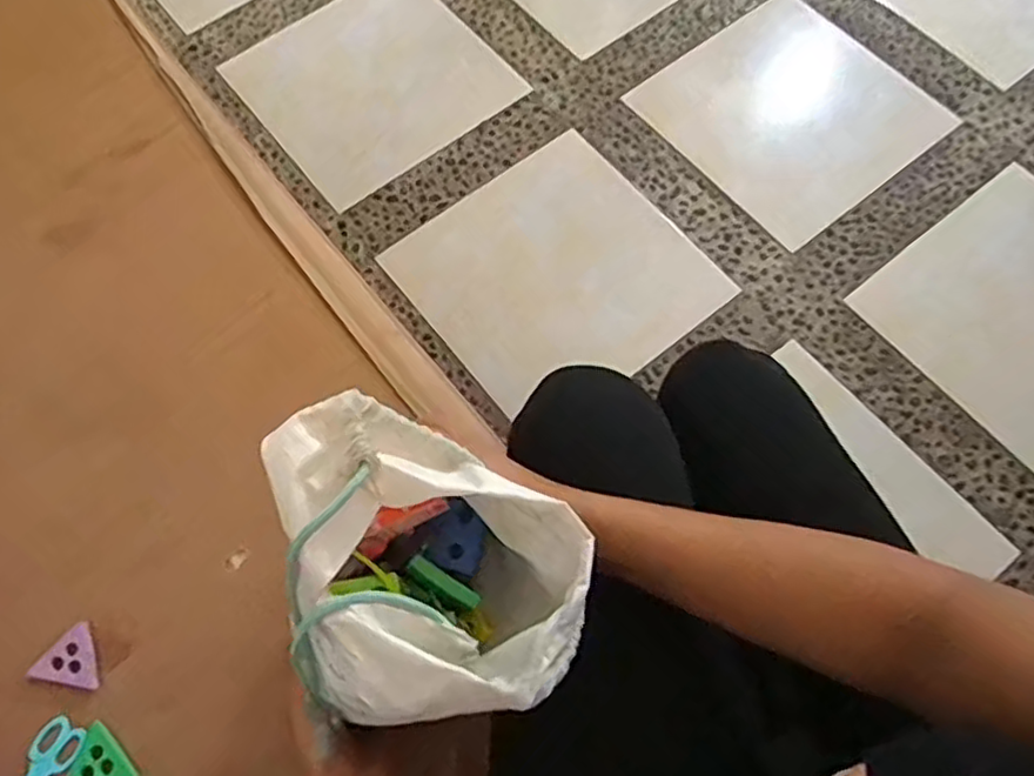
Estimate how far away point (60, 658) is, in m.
0.602
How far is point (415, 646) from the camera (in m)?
0.364
